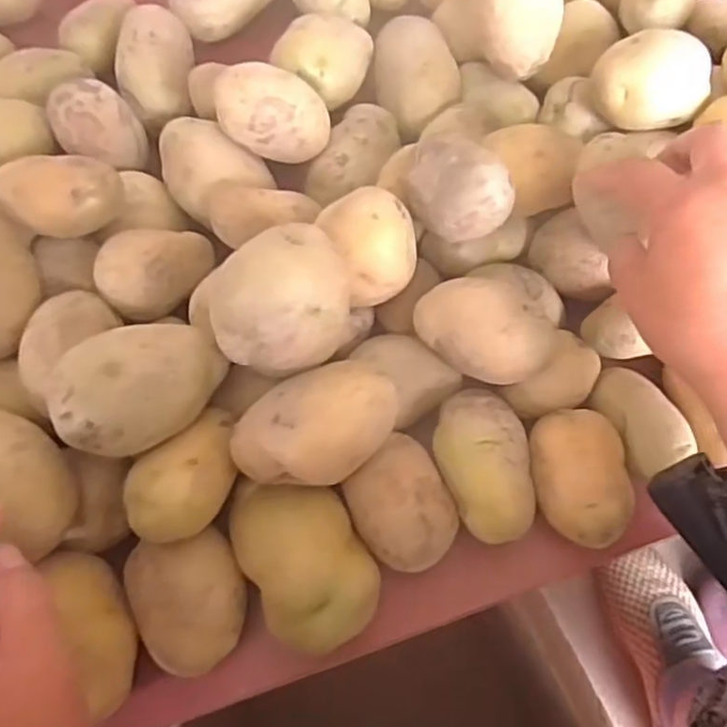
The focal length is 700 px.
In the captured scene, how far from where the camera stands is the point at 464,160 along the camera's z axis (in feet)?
1.236

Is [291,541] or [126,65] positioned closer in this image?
[291,541]

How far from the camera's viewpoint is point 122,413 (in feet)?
1.129

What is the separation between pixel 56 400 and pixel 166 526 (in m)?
0.078

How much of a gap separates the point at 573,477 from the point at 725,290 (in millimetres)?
133

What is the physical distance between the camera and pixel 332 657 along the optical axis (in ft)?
1.275

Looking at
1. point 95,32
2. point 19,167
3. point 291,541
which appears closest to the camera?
point 291,541

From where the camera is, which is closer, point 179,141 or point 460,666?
point 179,141

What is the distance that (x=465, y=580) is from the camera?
40.1cm

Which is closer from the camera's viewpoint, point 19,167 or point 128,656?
point 128,656

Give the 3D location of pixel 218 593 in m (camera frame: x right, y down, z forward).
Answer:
(-0.072, 0.118, 0.363)

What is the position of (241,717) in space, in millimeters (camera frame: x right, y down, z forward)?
(-117, 349, 696)

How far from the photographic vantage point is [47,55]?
48.7 cm

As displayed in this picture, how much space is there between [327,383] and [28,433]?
149 millimetres

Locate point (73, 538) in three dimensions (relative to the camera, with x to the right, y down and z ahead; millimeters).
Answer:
(-147, 90, 373)

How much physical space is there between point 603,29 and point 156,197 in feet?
1.093

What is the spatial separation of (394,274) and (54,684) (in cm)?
24.8

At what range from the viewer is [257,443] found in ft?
1.148

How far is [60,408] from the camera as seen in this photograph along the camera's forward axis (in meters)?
0.338

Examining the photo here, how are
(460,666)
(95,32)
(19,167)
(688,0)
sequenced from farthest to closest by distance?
(460,666), (95,32), (688,0), (19,167)

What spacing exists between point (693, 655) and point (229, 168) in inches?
24.98

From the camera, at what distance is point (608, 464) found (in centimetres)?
37.2

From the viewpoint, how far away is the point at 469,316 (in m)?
0.376
